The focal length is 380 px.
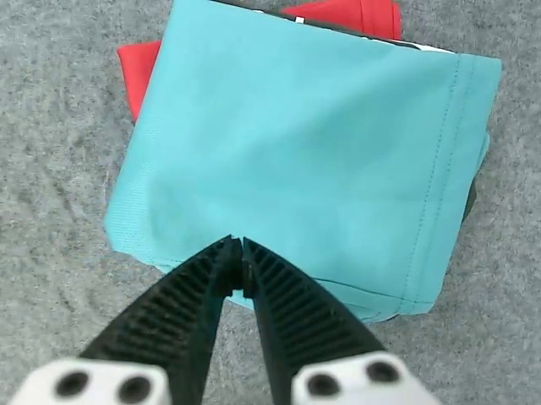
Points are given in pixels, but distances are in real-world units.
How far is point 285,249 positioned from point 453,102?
0.105 metres

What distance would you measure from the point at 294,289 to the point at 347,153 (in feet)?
0.319

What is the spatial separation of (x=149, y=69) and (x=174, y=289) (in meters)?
0.175

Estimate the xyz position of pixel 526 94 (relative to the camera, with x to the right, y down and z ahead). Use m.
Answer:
(0.185, -0.073, 0.274)

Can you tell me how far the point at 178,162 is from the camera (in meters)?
0.184

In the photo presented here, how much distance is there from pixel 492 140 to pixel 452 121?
0.121m

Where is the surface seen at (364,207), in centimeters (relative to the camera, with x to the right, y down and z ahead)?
(4.7, 0.5, 18.3)

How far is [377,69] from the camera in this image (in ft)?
0.611

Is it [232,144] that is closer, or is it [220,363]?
[232,144]

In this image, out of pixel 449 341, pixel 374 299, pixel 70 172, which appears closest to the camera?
pixel 374 299

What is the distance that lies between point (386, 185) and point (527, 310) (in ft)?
0.659

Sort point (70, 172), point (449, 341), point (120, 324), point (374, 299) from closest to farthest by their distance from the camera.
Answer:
1. point (120, 324)
2. point (374, 299)
3. point (70, 172)
4. point (449, 341)

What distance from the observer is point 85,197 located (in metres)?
0.255

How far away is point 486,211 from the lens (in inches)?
11.06

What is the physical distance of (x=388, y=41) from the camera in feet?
0.644

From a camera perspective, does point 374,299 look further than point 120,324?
Yes

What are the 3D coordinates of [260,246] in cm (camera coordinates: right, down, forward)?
(-0.2, 1.7, 12.8)

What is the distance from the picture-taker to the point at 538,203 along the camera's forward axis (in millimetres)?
283

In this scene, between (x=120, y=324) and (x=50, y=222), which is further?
(x=50, y=222)

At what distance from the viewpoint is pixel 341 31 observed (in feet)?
0.654

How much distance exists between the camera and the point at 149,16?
24.6 cm

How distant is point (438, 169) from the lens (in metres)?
0.181
